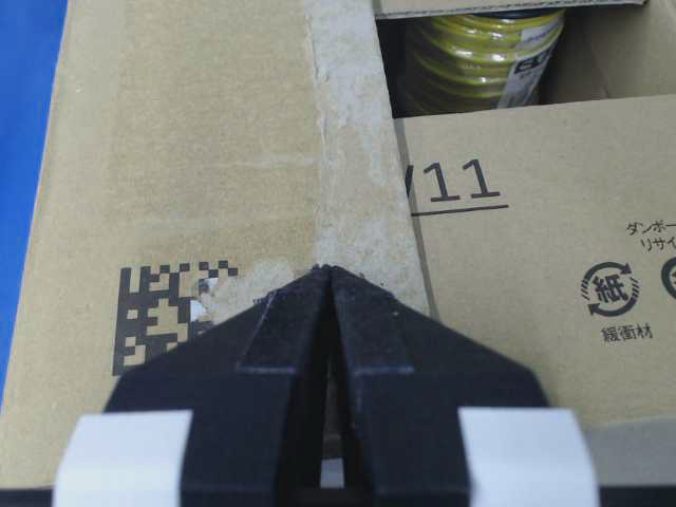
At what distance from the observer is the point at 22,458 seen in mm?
121

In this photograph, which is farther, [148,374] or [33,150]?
[33,150]

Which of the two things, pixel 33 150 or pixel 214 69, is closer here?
pixel 214 69

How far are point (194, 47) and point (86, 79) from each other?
28 millimetres

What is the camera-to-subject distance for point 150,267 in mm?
141

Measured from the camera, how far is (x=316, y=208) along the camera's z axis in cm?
14.5

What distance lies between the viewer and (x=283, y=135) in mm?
156

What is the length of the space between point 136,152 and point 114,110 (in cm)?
1.5

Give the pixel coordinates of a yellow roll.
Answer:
(481, 48)

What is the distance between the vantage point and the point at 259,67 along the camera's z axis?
16.7 cm

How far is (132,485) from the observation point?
0.07m

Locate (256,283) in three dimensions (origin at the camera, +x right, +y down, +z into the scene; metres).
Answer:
(-0.016, 0.004, 0.138)

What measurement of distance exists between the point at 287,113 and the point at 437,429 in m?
0.10

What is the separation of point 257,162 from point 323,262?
0.100ft

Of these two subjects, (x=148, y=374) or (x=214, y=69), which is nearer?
(x=148, y=374)

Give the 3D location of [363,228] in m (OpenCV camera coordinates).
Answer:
(0.006, -0.007, 0.142)

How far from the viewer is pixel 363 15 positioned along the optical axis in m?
0.17

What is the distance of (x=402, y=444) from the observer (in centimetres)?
7.1
